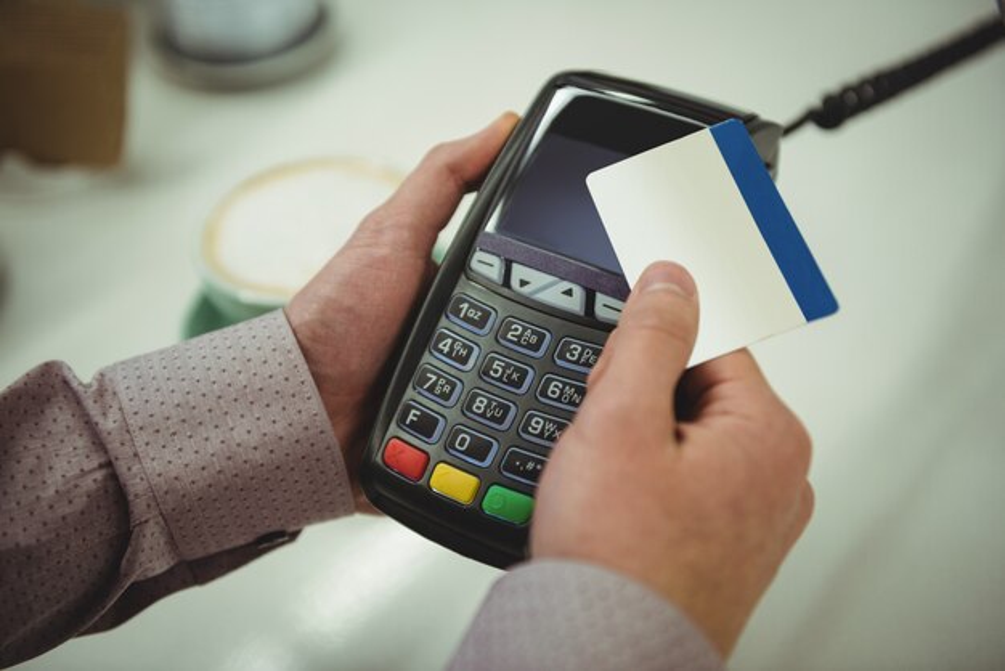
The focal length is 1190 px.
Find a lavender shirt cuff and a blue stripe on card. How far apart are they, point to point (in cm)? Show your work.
Lavender shirt cuff: at (230, 437), depth ~ 45.7 cm
Blue stripe on card: at (774, 220), depth ~ 44.8 cm
Gap in the image plane ~ 22.3 cm
Depth gap = 45.7 - 44.8 = 0.9 cm
Distance = sqrt(gap in the image plane**2 + depth gap**2) = sqrt(22.3**2 + 0.9**2) = 22.3 cm
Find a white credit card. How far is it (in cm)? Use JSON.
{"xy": [715, 235], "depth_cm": 44.7}
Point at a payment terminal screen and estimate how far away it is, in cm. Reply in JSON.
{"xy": [567, 167], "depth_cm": 48.4}
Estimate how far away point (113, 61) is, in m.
0.613
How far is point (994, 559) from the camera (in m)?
0.489
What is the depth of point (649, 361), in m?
0.393
